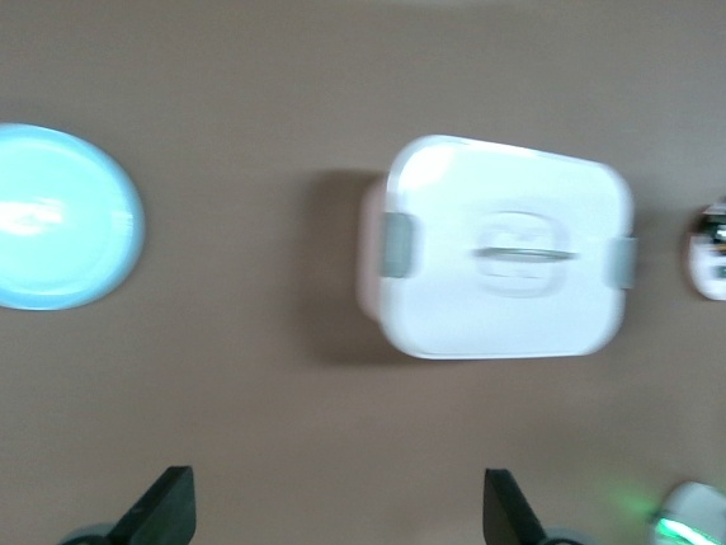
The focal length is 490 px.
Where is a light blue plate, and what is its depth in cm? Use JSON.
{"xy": [51, 212], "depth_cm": 51.2}
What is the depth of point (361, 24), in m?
0.620
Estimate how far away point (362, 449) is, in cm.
68.8
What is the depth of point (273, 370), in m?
0.627
